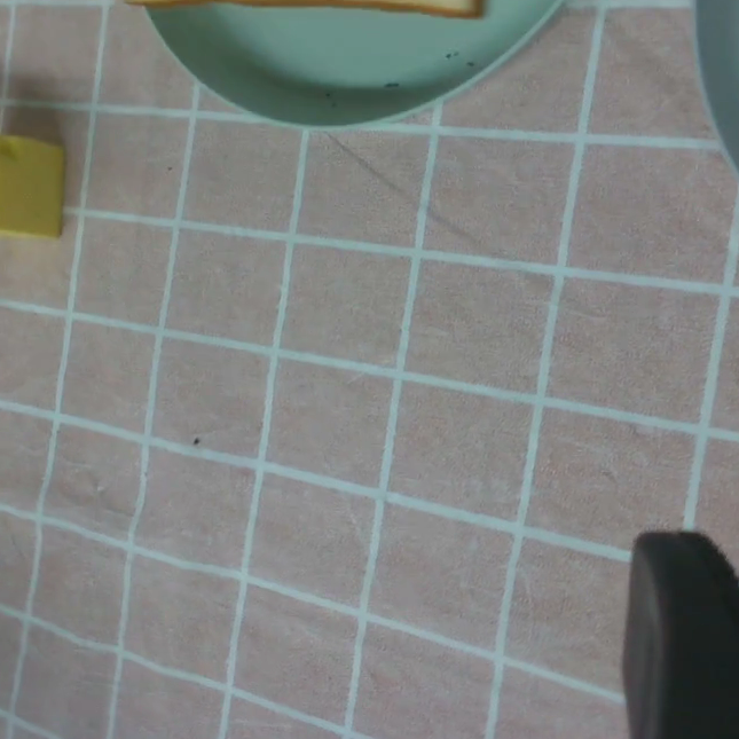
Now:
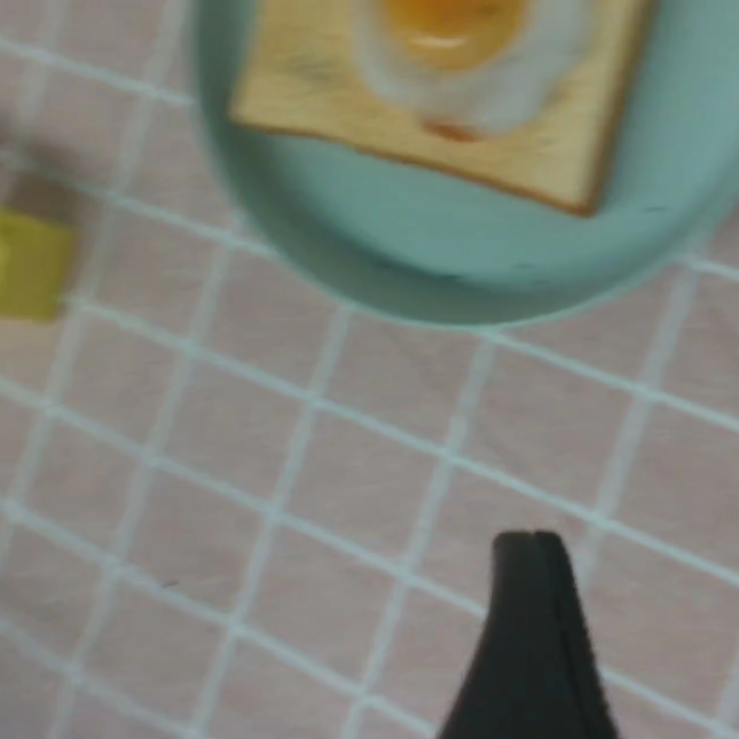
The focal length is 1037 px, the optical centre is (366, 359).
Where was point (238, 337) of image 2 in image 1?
[217, 202]
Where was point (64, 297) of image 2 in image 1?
[66, 210]
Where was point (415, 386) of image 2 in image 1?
[376, 199]
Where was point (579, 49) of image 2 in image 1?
out of view
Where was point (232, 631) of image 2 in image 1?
[259, 472]
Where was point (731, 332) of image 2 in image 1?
[647, 60]
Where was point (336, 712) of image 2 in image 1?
[361, 517]
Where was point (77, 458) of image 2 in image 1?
[100, 353]
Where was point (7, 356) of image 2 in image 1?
[27, 280]
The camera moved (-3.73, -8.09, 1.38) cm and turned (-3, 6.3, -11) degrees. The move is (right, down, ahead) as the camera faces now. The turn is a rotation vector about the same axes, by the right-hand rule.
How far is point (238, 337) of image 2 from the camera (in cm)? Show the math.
In image 1: (217, 202)
Lens distortion: small
Without the rotation = (217, 202) rotated by (3, -6.3, 11) degrees = (136, 105)
Shift in y = 105 - 337 = -232 px
Pixels from centre = 105 - 359 = -254 px
Depth = (focal length * move down - pixels from centre * move ahead) / shift = (1037 * (-8.09) - (-254) * 1.38) / (-232) = (-8389.33 - (-350.52)) / (-232) = -8038.81 / (-232) = 34.7 cm
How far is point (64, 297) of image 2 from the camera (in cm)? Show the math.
In image 1: (66, 210)
Lens distortion: small
Without the rotation = (66, 210) rotated by (3, -6.3, 11) degrees = (-24, 79)
Shift in y = 79 - 297 = -218 px
Pixels from centre = 79 - 359 = -280 px
Depth = (focal length * move down - pixels from centre * move ahead) / shift = (1037 * (-8.09) - (-280) * 1.38) / (-218) = (-8389.33 - (-386.4)) / (-218) = -8002.93 / (-218) = 36.7 cm
